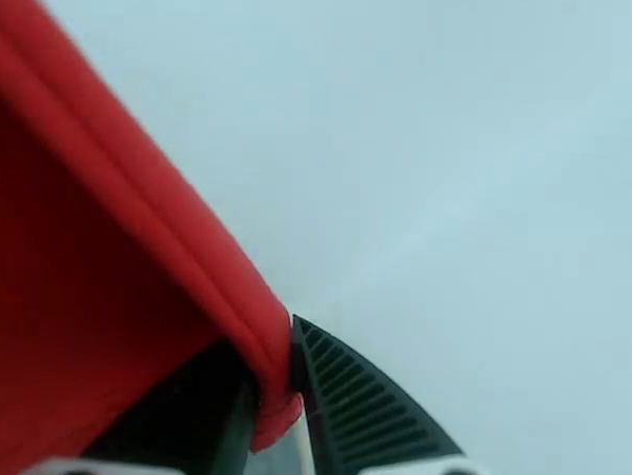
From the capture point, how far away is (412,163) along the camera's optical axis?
0.609 m

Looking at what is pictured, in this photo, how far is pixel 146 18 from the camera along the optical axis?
505 mm

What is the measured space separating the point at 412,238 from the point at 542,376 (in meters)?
0.239

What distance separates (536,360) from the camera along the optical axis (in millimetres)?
539

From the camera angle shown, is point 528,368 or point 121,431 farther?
point 528,368

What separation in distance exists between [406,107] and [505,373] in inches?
13.12

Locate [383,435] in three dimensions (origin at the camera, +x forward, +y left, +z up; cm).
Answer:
(8.6, -1.2, -3.6)

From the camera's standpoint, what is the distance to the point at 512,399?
1.776 ft

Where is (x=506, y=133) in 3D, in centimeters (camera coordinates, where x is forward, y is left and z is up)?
(58.1, -23.3, 12.8)

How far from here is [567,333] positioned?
52.9cm

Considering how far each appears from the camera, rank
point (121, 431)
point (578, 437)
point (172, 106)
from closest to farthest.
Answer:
point (121, 431) < point (578, 437) < point (172, 106)

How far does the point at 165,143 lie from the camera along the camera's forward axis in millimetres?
590

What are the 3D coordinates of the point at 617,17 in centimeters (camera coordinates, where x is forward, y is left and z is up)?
(51.2, -32.9, 24.0)

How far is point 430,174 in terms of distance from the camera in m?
0.616

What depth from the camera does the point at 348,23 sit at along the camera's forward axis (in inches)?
20.74

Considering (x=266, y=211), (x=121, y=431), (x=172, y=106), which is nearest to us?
(x=121, y=431)

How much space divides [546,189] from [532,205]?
0.026 m

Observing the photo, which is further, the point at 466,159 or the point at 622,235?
the point at 466,159

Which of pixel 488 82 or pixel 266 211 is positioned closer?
pixel 488 82

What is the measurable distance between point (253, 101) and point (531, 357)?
0.438 m

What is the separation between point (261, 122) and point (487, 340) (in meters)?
0.381

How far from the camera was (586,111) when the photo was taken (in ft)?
1.829

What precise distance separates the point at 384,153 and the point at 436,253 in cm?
15.7
